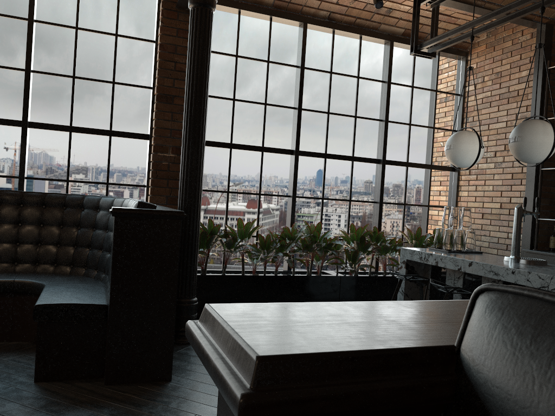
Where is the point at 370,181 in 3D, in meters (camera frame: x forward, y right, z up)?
(6.27, 1.21, 0.35)

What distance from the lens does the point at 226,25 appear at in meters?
5.52

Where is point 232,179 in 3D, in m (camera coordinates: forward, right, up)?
(5.61, -0.52, 0.33)

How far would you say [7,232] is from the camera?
4.25 m

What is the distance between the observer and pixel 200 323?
1.51 ft

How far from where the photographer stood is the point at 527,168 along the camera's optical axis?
560 centimetres

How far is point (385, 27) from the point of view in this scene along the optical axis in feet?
20.0

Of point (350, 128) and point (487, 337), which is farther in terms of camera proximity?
point (350, 128)

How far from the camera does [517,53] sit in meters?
5.85

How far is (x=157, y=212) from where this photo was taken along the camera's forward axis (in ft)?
10.4

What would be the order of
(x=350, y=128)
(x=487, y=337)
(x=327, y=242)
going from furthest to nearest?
(x=350, y=128) > (x=327, y=242) > (x=487, y=337)

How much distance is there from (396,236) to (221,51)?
120 inches

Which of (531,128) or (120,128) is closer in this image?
(531,128)

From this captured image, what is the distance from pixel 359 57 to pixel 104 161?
3.37m

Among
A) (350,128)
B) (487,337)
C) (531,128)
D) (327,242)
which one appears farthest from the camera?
(350,128)

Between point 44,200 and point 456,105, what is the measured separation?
17.6 feet

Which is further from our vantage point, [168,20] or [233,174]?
[233,174]

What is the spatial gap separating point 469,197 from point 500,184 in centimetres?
53

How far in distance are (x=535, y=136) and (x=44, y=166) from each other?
449 cm

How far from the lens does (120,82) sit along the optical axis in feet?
16.8

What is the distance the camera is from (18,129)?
4811 millimetres

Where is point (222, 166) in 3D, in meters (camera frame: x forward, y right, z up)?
(5.56, -0.64, 0.49)

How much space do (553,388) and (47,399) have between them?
316 centimetres
